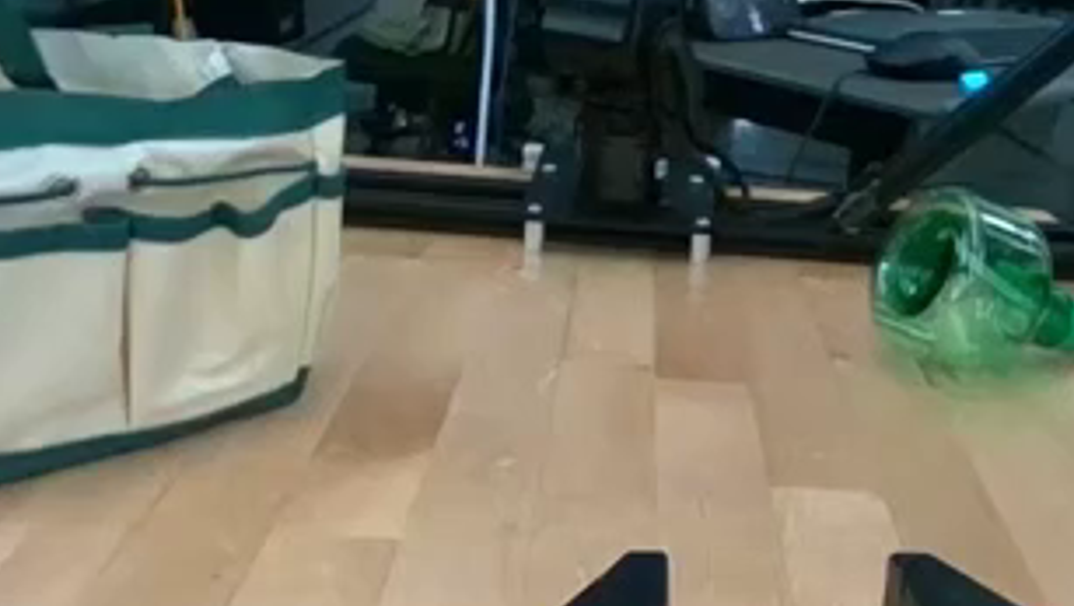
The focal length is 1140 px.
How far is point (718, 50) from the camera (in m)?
1.070
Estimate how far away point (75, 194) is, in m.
0.392
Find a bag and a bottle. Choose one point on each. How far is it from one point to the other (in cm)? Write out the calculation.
Bag: at (15, 215), depth ≈ 38.5 cm
Bottle: at (974, 306), depth ≈ 59.4 cm
Difference across the image ≈ 38.4 cm
Depth difference = 59.4 − 38.5 = 20.9 cm
Straight-line distance = √(difference across the image² + depth difference²) = √(38.4² + 20.9²) = 43.7 cm
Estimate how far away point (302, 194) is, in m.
0.468
